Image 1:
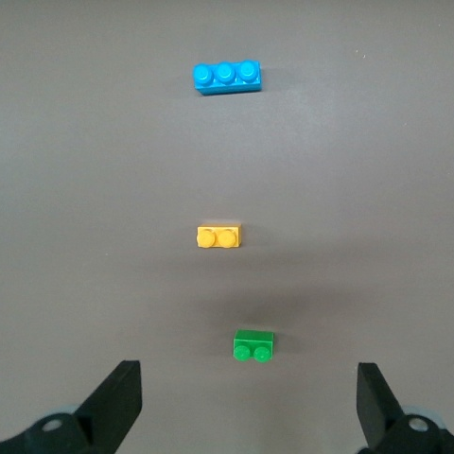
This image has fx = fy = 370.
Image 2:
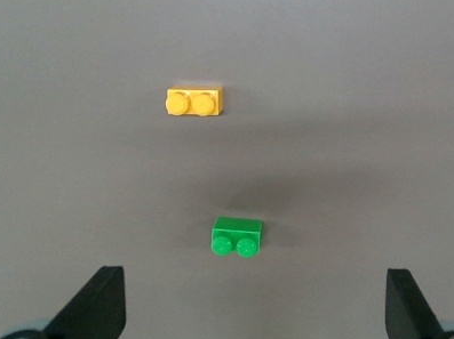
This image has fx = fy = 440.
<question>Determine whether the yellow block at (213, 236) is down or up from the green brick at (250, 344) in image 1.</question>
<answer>up</answer>
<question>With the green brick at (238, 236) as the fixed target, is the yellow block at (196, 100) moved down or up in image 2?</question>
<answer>down</answer>
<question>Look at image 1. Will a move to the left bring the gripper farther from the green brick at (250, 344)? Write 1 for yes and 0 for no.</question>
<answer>0</answer>
